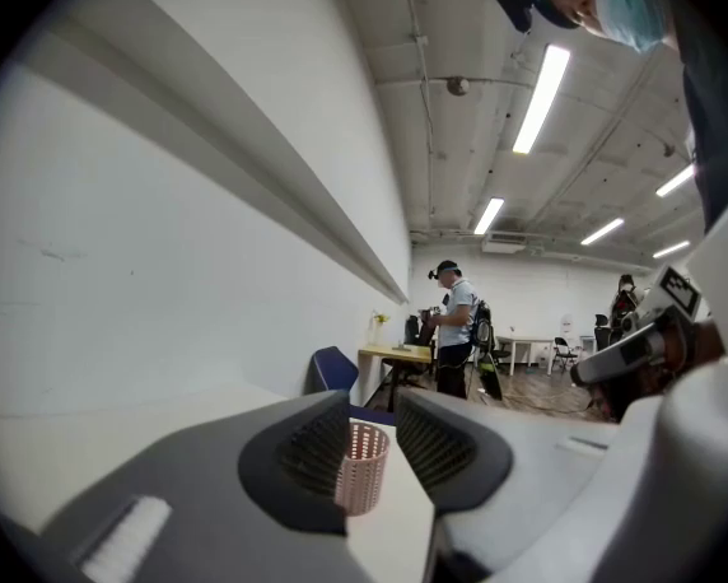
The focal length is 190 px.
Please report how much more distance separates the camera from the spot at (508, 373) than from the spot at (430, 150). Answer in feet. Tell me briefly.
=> 3.8 feet farther.
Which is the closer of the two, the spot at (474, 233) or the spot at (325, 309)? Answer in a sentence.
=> I'd say the spot at (325, 309).
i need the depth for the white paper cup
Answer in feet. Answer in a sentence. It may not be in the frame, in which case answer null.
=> null
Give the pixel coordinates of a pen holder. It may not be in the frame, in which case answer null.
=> (363, 466)
